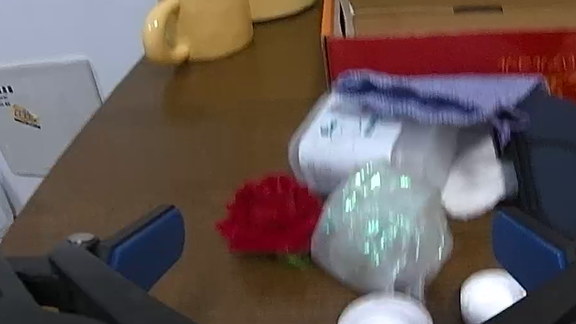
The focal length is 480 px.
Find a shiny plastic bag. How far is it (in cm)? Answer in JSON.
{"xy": [381, 228], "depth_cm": 19.2}
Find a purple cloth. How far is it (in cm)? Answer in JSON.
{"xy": [434, 94], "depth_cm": 23.2}
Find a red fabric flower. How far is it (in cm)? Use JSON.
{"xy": [268, 222], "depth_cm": 22.7}
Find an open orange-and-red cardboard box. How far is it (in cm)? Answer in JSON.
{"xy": [518, 46], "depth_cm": 30.7}
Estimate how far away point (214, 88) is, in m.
0.419
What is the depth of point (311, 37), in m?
0.502
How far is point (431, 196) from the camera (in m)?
0.203
